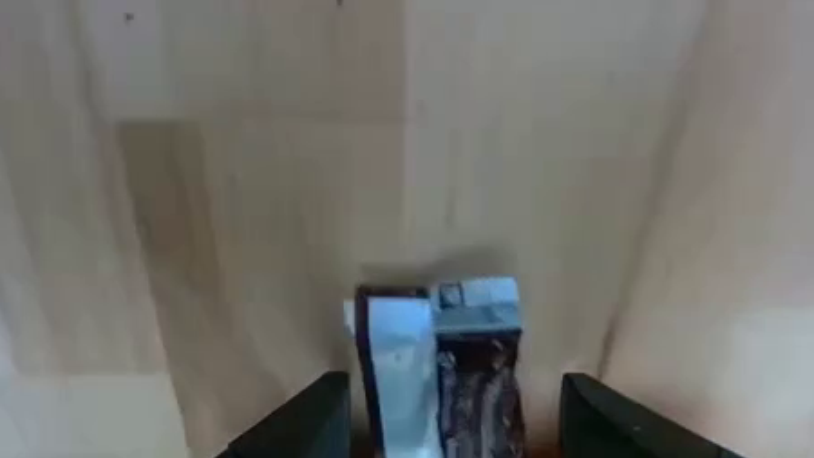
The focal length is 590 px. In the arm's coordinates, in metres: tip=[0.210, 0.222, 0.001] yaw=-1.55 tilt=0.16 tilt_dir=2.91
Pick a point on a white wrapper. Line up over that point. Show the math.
White wrapper: pixel (435, 437)
Spot straight below the gripper: (469, 405)
Offset right in the picture ~ -0.007 m
Offset up in the picture ~ -0.001 m
Picture right, in the arm's axes = (cos(yaw), sin(yaw)) = (cos(-1.55), sin(-1.55)) = (0.021, -1.000)
Picture up, in the arm's axes = (-sin(yaw), cos(yaw)) = (1.000, 0.021)
Move = offset right * picture right + offset up * picture up = -0.007 * (0.021, -1.000) + (-0.001) * (1.000, 0.021) = (-0.001, 0.007) m
New position = tip + move = (0.210, 0.222) + (-0.001, 0.007) = (0.209, 0.229) m
Distance to move = sqrt((-0.001)**2 + 0.007**2) = 0.007 m
Lined up before the move (within 0.02 m)? 0.007 < 0.02, so yes
